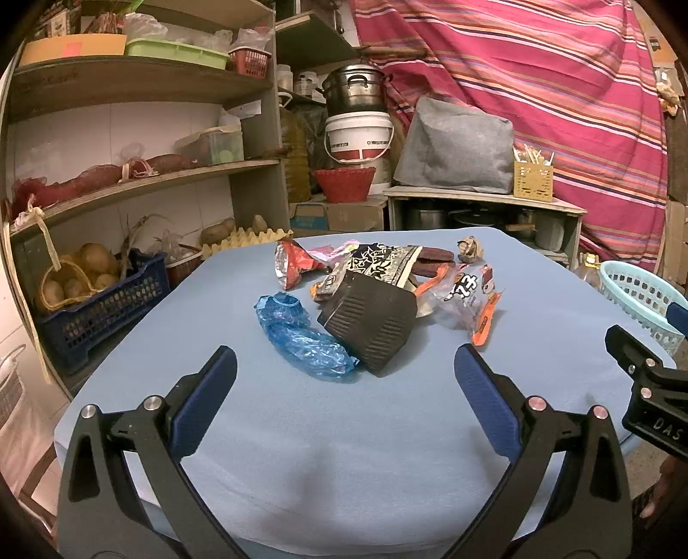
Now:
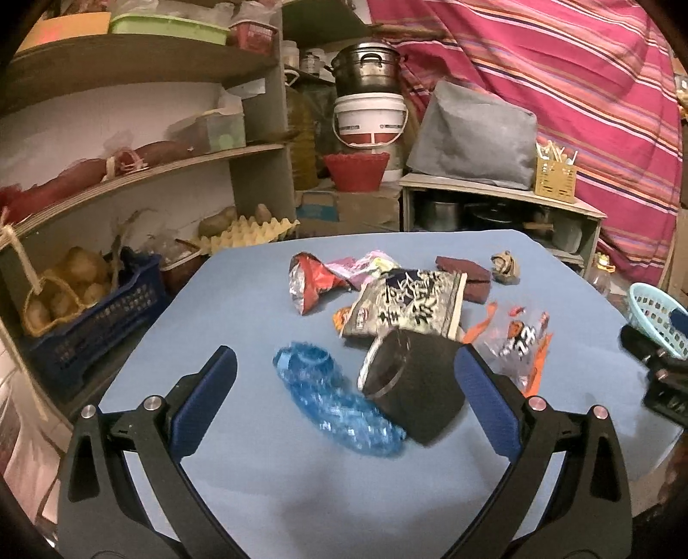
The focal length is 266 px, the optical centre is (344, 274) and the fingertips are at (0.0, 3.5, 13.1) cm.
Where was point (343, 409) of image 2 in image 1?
[307, 340]
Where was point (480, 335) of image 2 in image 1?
[430, 289]
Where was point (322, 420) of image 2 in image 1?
[289, 351]
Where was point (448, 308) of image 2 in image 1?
[399, 266]
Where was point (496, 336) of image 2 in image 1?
[443, 287]
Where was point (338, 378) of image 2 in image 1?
[306, 322]
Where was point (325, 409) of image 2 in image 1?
[292, 341]
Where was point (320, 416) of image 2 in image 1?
[288, 347]
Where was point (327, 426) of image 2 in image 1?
[293, 356]
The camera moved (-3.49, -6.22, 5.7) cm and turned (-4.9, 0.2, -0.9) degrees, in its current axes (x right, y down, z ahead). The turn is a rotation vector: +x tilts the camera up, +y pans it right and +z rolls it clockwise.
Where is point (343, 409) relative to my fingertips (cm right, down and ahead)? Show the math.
In image 1: (307, 340)
Lens distortion: too large to triangulate
Estimated depth ≈ 17.6 cm
Right of the camera ≈ 0.0 cm
Down from the camera ≈ 9.9 cm
From the fingertips = (right, down, depth) - fingertips = (0.0, 9.9, 17.6) - (0.0, 3.5, 13.1) = (0.0, 6.4, 4.5) cm
Would the fingertips close on that exact spot? no
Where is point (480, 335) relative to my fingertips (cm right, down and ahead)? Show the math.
In image 1: (430, 289)
Lens distortion: too large to triangulate
Estimated depth ≈ 21.5 cm
Right of the camera ≈ 12.4 cm
Down from the camera ≈ 5.6 cm
From the fingertips = (right, down, depth) - fingertips = (12.4, 5.6, 21.5) - (0.0, 3.5, 13.1) = (12.4, 2.1, 8.4) cm
Would the fingertips close on that exact spot? no
